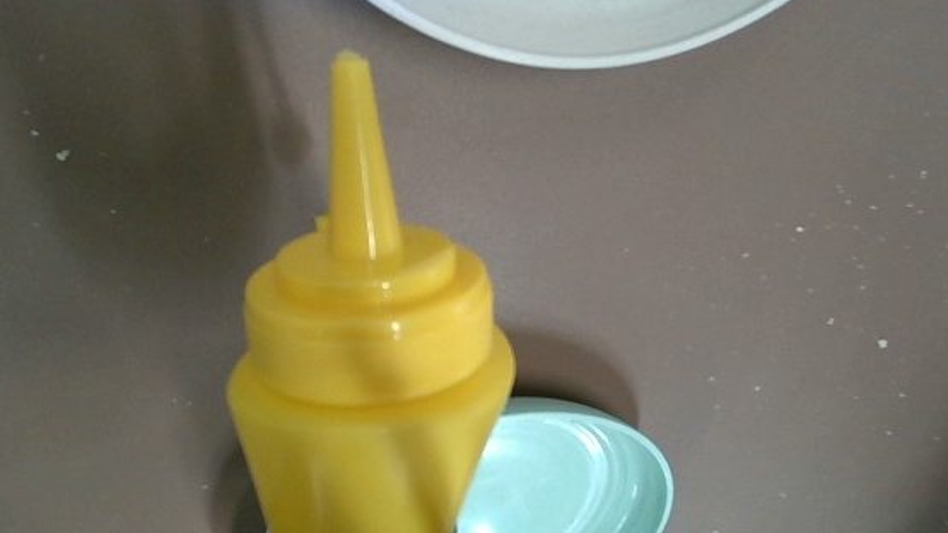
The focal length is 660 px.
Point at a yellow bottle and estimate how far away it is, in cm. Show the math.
Position in the image: (369, 388)
Edges: (248, 346), (491, 427)
Size in pixels = sqrt((491 - 248)^2 + (427 - 346)^2) = 256 px
Real size ≈ 3.6 cm
Depth = focal length * real size / size in pixels = 660 * 3.6 / 256 = 9.3 cm
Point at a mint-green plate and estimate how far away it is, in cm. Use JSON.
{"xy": [571, 492], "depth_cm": 32.5}
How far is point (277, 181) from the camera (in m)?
0.194
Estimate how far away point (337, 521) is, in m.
0.089
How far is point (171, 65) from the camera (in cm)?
16.8
